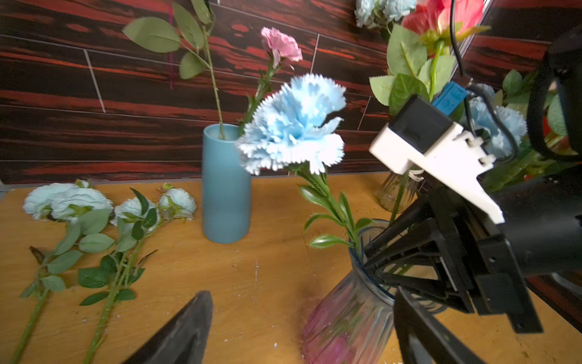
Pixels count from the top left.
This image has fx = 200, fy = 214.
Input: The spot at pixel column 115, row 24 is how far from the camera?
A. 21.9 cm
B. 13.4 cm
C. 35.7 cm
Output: C. 35.7 cm
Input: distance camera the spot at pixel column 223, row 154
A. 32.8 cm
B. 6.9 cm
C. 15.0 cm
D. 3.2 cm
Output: A. 32.8 cm
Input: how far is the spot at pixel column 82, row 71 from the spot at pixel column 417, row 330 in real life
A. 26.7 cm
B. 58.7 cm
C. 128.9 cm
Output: B. 58.7 cm
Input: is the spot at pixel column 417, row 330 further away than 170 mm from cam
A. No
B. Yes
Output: A. No
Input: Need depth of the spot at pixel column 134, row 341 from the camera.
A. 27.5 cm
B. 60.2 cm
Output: A. 27.5 cm
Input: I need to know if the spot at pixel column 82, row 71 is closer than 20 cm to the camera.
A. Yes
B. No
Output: B. No
